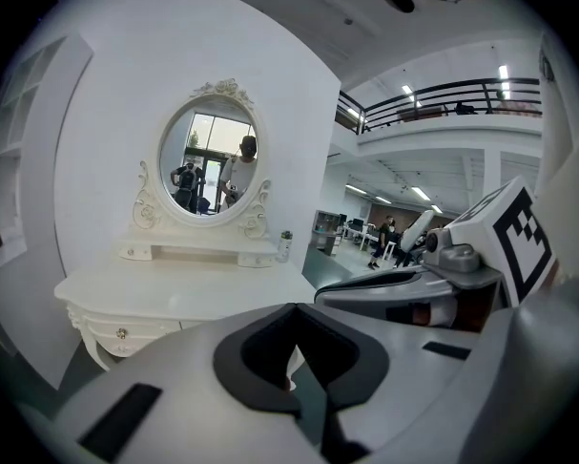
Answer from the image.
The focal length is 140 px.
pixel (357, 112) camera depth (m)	2.6
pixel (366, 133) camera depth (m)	2.4
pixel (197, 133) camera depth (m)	0.5
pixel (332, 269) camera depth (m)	2.8
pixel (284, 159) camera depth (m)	0.7
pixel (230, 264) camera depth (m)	0.6
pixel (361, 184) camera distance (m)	4.6
